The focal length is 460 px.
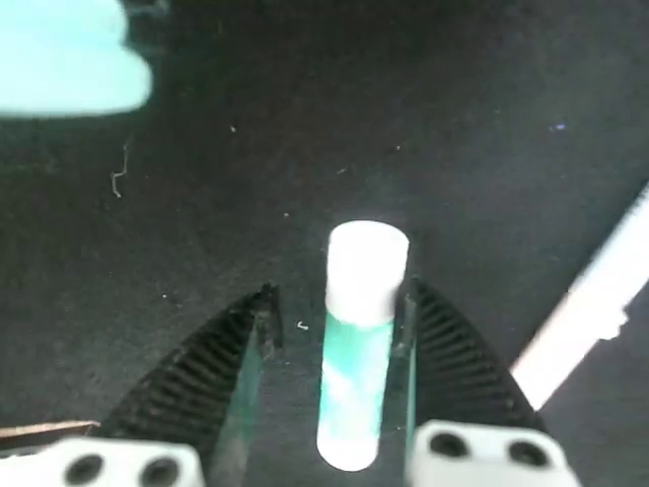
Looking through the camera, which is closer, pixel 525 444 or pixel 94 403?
pixel 525 444

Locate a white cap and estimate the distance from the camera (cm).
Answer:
(366, 272), 12.5 cm

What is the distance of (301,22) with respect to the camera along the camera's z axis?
10.7 cm

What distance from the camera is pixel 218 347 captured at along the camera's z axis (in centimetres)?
10.5

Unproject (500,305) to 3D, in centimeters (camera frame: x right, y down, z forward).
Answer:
(5.5, 2.1, 14.1)

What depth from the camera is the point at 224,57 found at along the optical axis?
4.37 inches

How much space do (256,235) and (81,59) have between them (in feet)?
0.204

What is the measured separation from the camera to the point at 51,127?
0.397 feet

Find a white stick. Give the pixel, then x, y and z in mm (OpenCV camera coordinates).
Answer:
(584,303), at (80, 20, 139)

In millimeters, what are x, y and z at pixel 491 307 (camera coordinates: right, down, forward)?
(53, 22, 141)

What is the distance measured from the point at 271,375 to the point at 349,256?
2.41 inches

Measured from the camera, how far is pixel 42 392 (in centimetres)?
17.1

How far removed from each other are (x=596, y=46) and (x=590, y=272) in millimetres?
63

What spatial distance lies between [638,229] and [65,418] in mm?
205

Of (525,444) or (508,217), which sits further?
(508,217)

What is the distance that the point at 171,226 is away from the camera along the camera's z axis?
13.4cm

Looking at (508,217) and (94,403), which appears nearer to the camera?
(508,217)

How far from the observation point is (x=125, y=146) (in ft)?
0.401

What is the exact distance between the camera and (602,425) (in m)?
0.163
